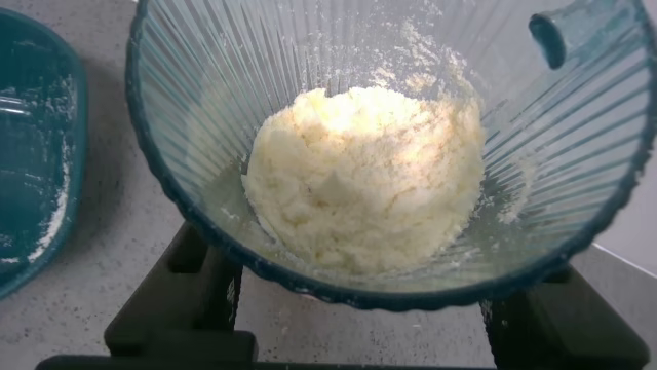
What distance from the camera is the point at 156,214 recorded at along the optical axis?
296mm

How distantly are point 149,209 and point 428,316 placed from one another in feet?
0.999

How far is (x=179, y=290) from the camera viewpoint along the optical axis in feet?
0.247

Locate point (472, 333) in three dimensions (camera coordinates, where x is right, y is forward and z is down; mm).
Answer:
(167, 378, 165)

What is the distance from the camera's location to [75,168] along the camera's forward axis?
210 millimetres

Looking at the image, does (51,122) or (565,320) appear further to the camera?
(51,122)

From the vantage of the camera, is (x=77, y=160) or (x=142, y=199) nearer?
(x=77, y=160)

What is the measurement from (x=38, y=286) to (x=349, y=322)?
258 millimetres

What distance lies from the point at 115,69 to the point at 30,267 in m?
0.222

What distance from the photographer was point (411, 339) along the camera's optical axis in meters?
0.346

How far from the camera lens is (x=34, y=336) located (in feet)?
0.771

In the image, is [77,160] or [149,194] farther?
[149,194]

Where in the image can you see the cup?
[226,123]

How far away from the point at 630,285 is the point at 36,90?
0.784m

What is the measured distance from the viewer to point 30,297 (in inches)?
9.54

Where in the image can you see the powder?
(370,175)

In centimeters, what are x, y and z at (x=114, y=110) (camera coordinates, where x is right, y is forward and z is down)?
(-20.2, 31.5, -7.4)

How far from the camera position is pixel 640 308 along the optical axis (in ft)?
1.668

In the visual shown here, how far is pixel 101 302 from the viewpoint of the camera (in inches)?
10.12
